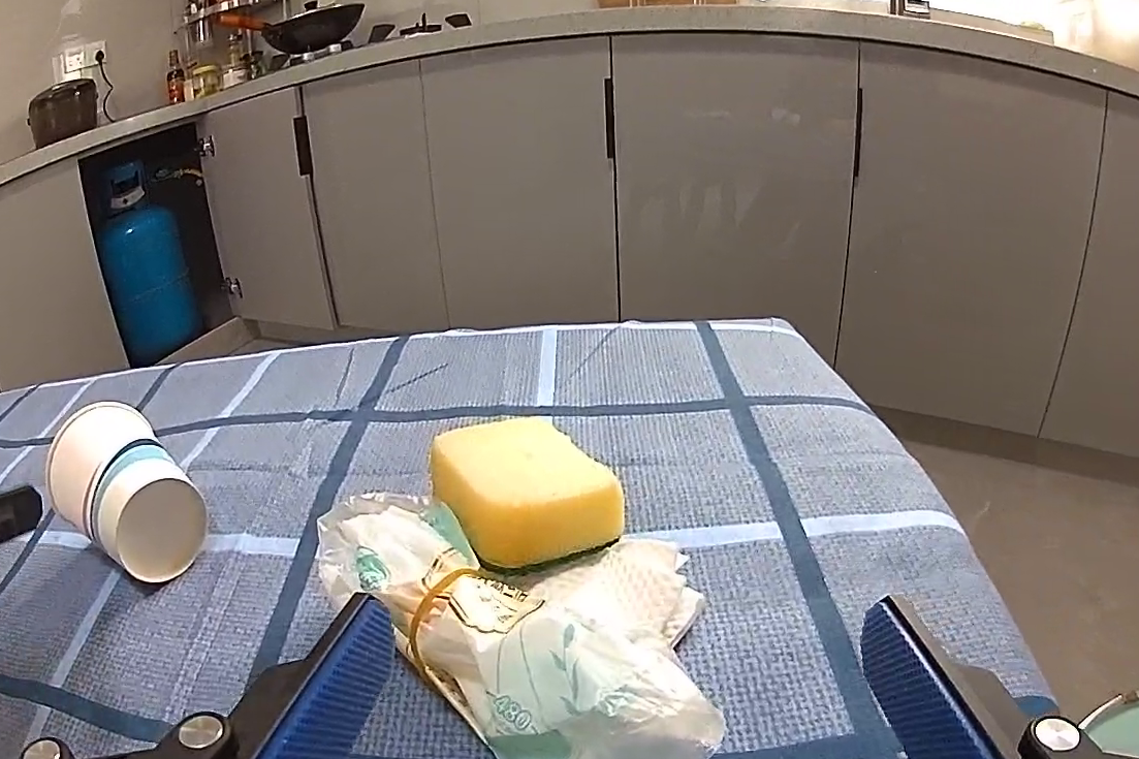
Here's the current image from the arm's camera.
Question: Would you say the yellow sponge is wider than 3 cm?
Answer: yes

